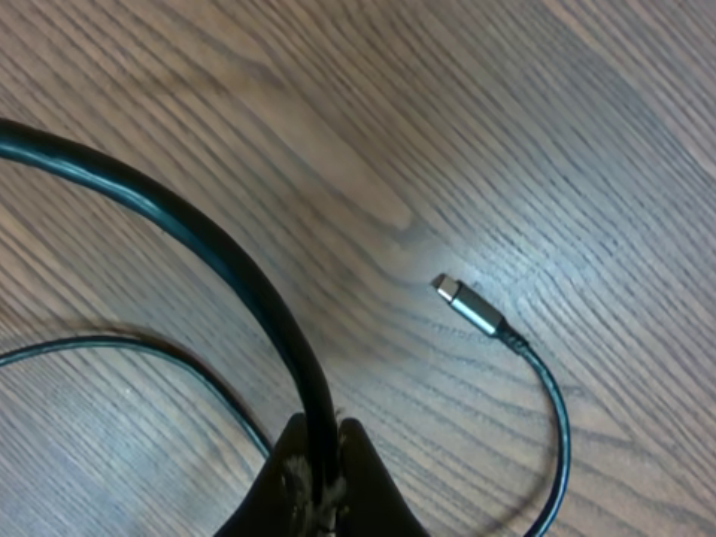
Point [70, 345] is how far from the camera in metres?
0.208
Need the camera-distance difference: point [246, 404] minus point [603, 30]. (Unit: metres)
0.028
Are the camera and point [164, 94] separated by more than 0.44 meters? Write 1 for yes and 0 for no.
0
